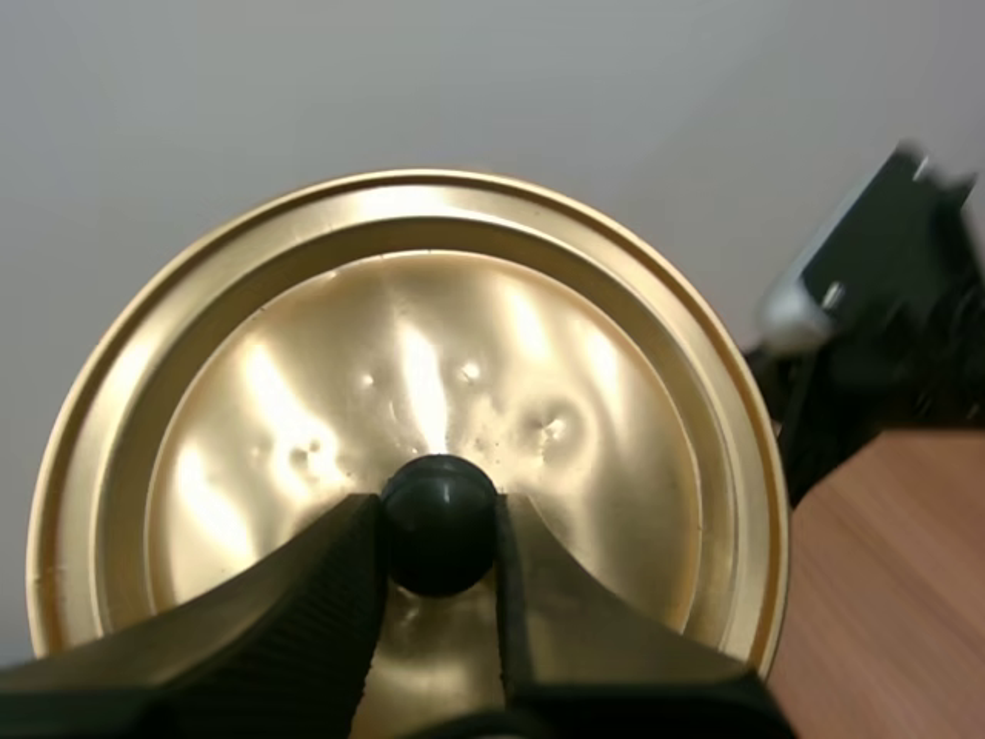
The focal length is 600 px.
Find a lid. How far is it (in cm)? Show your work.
Location: (385, 319)
Endpoints: (64, 408), (769, 426)
Size in pixels = sqrt((769 - 64)**2 + (426 - 408)**2) = 705 px
Real size ~ 16.4 cm
Distance = focal length * real size / size in pixels = 600 * 16.4 / 705 = 14.0 cm
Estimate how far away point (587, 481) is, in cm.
14.9
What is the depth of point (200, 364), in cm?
14.8
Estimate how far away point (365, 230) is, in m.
0.150
